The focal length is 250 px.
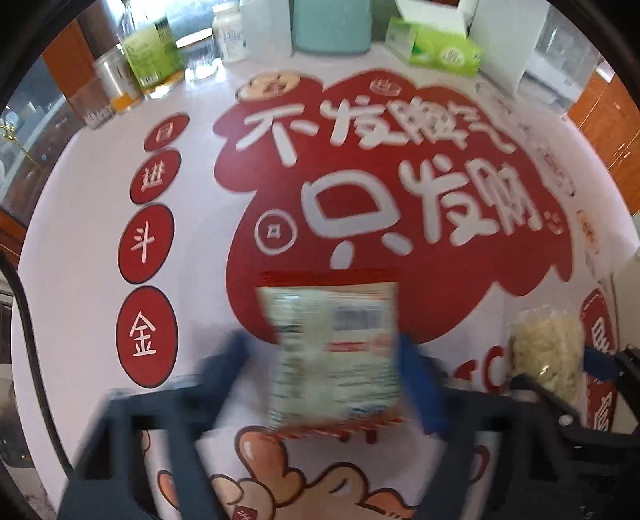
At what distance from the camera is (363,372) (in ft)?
0.325

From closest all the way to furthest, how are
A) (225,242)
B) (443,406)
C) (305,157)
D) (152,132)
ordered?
(443,406) → (225,242) → (305,157) → (152,132)

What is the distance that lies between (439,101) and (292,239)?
0.235 m

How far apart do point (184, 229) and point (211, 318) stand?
6.4 cm

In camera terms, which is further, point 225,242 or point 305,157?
point 305,157

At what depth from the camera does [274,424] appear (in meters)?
0.096

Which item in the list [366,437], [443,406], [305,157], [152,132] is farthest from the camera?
[152,132]

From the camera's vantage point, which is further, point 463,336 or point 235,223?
point 235,223

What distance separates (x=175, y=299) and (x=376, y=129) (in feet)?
0.638

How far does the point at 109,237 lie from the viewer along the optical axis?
144mm

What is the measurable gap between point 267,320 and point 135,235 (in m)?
0.121

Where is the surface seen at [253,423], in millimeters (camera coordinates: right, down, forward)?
(-33, 78, 105)

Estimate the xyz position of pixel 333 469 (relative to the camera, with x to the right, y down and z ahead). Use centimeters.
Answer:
(0.8, 10.2, 9.6)

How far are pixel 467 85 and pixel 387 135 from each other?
0.771ft

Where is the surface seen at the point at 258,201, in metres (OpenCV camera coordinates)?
(-0.038, -0.044, 0.149)

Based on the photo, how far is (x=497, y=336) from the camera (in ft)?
0.387

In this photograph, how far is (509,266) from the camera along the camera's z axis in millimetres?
134

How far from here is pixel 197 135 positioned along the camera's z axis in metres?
0.178

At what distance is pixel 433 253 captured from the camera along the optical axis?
13.7 centimetres

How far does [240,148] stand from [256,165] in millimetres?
27

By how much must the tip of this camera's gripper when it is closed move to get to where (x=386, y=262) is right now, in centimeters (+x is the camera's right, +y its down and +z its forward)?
(3.8, -4.0, 0.4)

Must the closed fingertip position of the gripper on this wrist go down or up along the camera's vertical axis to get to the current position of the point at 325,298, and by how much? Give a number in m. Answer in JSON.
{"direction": "up", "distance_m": 0.022}

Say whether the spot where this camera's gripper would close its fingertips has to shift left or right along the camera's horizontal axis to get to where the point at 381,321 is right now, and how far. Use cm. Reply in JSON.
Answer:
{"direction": "right", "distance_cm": 3.0}

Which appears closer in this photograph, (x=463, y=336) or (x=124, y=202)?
(x=463, y=336)

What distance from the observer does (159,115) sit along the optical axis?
0.200m

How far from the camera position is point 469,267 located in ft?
0.438

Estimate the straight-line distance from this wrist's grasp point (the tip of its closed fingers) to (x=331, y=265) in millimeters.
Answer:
39
